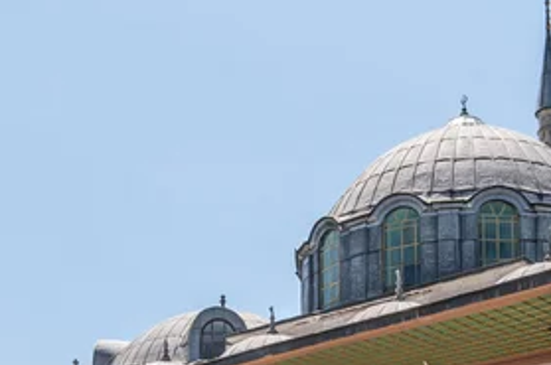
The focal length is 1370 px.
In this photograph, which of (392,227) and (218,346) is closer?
(392,227)

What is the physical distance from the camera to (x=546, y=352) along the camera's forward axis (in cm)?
1151

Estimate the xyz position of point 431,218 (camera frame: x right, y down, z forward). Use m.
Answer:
(1.98, 0.45, 17.25)

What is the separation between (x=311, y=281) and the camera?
1891cm

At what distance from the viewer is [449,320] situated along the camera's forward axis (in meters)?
10.8

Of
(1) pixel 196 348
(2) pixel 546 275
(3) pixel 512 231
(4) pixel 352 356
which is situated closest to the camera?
(2) pixel 546 275

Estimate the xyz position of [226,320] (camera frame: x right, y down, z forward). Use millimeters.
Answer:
(-803, 2249, 22226)

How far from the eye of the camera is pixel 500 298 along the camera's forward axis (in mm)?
10231

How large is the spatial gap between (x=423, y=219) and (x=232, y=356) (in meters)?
5.37

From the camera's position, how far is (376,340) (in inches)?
453

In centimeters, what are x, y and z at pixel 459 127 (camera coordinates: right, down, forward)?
(251, -76, 1865)

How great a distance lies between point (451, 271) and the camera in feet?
55.5

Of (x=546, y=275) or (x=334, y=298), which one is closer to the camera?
(x=546, y=275)

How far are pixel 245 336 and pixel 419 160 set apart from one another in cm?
380

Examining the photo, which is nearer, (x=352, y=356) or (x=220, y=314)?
(x=352, y=356)

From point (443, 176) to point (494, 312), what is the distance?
718cm

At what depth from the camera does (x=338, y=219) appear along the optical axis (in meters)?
18.3

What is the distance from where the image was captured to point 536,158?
17931 millimetres

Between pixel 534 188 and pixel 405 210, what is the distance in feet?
5.50

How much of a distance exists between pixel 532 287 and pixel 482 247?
7126mm

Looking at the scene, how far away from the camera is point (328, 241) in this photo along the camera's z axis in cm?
1855

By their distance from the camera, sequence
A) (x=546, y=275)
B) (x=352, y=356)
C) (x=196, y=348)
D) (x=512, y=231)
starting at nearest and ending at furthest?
(x=546, y=275) < (x=352, y=356) < (x=512, y=231) < (x=196, y=348)

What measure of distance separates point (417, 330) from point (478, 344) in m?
0.65
